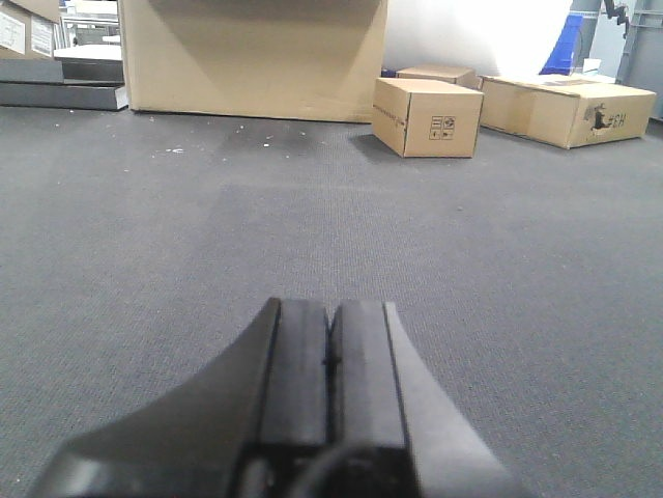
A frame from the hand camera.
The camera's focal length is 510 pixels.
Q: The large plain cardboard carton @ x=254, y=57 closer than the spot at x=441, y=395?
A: no
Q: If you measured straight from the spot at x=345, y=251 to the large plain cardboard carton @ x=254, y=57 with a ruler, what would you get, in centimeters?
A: 54.3 centimeters
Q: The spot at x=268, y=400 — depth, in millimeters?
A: 83 millimeters
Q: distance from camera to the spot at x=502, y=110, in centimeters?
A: 93.3 centimeters
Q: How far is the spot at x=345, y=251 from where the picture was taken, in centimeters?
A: 46.3 centimeters
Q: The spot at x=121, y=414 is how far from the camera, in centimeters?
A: 27.4 centimeters
